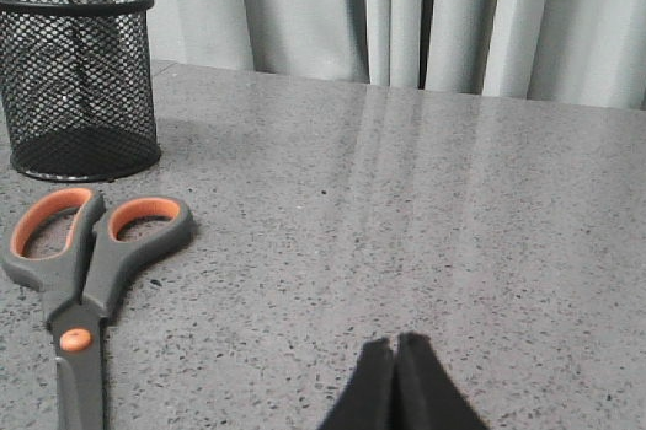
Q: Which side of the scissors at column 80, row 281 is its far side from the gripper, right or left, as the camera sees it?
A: left
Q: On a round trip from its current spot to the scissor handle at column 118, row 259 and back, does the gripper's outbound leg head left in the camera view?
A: yes
